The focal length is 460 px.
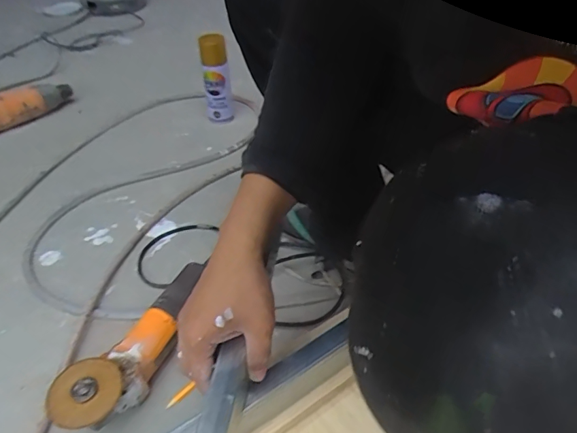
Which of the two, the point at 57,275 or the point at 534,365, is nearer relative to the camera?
the point at 534,365

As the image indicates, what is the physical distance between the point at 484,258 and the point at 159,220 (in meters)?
0.789

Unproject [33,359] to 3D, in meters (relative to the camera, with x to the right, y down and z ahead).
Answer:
(-0.366, 0.206, 0.656)

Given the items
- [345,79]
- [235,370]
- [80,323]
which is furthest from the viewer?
[80,323]

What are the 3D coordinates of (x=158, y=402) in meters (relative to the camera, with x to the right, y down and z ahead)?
(-0.177, 0.253, 0.621)

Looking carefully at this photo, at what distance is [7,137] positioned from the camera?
3.658 ft

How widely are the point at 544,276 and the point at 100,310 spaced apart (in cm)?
71.0

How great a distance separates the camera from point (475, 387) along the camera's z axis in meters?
0.126

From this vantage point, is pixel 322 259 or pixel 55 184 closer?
pixel 322 259

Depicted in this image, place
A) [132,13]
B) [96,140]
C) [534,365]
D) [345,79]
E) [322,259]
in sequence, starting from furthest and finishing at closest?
[132,13] > [96,140] > [322,259] > [345,79] > [534,365]

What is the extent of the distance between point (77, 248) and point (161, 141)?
0.527 metres

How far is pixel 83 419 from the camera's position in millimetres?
513

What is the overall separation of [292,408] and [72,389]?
0.258 meters

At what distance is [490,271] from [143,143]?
1.193 metres

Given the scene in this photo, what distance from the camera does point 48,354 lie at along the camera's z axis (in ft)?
2.180

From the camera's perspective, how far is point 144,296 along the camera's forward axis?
2.524 feet

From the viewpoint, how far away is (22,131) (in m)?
1.134

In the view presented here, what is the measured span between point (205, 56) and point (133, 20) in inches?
29.52

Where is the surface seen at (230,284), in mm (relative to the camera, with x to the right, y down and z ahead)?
(-52, 60, 406)

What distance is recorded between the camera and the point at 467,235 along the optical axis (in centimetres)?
13.1

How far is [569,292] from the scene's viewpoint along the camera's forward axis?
0.118 metres

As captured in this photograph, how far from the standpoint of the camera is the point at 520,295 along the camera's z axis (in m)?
0.123

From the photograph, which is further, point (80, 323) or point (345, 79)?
point (80, 323)
